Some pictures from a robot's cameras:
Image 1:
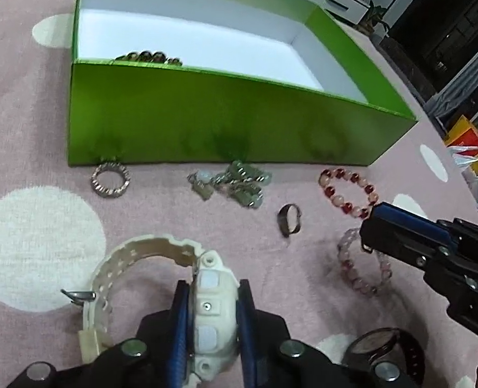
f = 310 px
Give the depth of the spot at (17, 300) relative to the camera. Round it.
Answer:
about 4 inches
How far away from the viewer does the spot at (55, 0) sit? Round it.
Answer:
about 10 inches
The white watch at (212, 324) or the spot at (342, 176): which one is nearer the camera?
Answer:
the white watch at (212, 324)
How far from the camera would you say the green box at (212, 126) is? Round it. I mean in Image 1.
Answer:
about 7 inches
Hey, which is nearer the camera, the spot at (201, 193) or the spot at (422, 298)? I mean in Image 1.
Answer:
the spot at (201, 193)
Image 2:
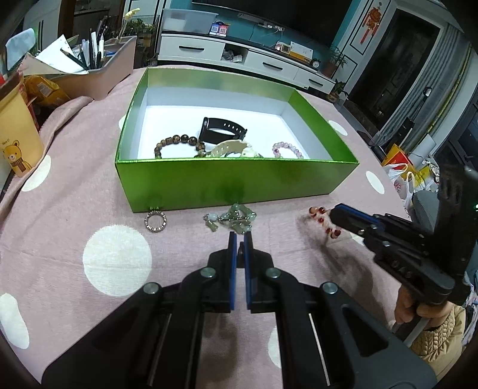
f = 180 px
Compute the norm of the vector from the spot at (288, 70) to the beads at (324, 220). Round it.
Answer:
about 78 inches
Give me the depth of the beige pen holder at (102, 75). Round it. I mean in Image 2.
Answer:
about 8 inches
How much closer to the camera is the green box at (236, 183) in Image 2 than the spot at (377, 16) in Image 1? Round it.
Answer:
81 inches
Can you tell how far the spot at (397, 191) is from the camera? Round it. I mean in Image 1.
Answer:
about 12 inches
